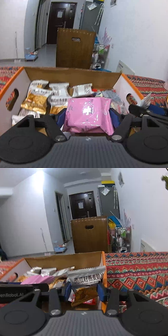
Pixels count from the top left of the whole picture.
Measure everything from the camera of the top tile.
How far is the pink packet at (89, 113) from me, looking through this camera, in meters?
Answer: 0.129 m.
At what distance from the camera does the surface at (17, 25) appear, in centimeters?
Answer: 167.0 cm.
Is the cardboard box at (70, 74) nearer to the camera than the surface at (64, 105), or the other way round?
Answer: The surface at (64, 105).
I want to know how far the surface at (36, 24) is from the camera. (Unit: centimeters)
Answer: 255.4 cm.
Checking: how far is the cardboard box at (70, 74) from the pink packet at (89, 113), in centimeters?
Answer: 18.4 cm.
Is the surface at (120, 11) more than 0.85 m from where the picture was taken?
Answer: Yes.
